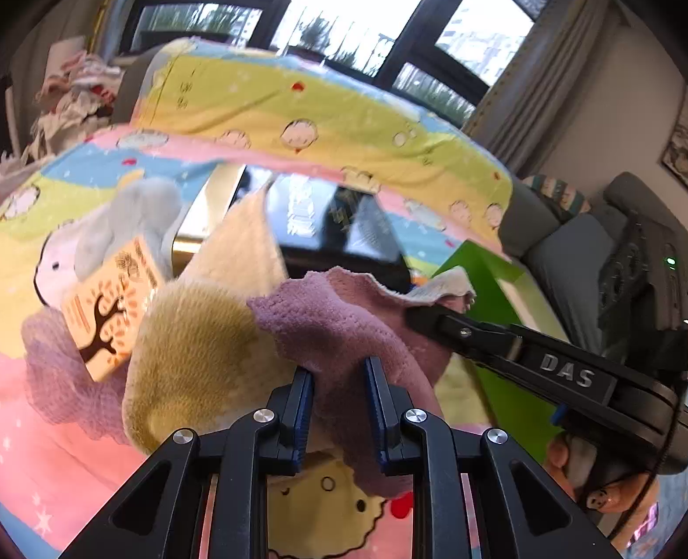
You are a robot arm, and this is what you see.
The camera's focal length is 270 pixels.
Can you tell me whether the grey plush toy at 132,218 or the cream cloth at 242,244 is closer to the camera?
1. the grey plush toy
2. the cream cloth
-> 2
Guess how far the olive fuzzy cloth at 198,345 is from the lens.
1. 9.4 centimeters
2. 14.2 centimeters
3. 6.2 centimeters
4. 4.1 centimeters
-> 1
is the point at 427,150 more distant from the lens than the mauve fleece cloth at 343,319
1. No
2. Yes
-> 2
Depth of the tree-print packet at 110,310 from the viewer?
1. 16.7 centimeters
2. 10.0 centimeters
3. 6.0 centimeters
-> 2
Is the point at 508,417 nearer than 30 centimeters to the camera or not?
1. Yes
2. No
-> 1
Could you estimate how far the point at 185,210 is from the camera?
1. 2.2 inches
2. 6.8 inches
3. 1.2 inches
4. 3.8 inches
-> 2
